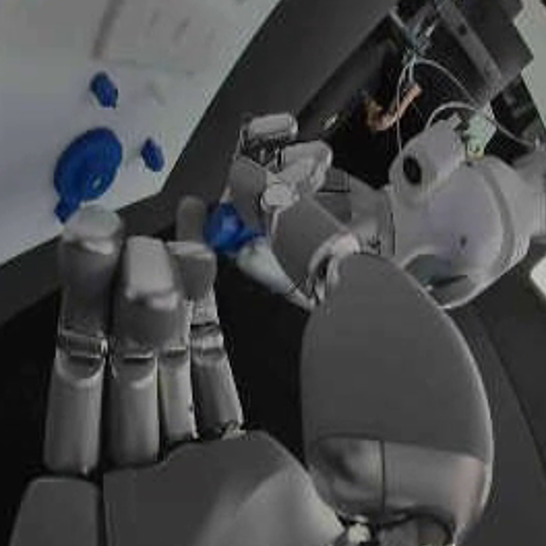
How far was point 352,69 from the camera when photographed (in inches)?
53.03

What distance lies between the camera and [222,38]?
20.7 centimetres

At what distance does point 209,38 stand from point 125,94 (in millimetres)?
78

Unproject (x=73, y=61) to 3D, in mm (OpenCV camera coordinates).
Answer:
(-112, -99, 115)

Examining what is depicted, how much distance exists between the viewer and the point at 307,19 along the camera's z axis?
0.30 meters

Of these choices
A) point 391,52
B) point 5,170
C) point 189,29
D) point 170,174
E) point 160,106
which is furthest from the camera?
point 391,52

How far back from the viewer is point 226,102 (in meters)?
0.33

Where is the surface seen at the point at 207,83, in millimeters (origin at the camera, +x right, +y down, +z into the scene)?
(-64, -156, 256)

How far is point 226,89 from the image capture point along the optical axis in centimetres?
30.2

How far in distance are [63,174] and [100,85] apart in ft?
0.21

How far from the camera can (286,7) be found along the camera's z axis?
0.808ft

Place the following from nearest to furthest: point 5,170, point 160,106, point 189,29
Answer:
point 5,170, point 189,29, point 160,106

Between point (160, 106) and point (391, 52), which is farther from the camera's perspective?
point (391, 52)

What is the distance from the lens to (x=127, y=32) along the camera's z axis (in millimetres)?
125

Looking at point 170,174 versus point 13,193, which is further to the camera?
point 170,174

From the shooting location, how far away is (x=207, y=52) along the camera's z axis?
20.5 centimetres

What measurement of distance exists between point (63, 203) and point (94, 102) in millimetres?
83

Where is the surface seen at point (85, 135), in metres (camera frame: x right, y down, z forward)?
(-0.136, -0.082, 0.166)

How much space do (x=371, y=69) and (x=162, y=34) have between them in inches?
63.20

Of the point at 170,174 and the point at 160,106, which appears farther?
the point at 170,174

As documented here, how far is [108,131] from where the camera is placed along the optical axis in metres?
0.18

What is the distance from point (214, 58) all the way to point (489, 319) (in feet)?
7.72

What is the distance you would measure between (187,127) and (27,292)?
24.9 cm
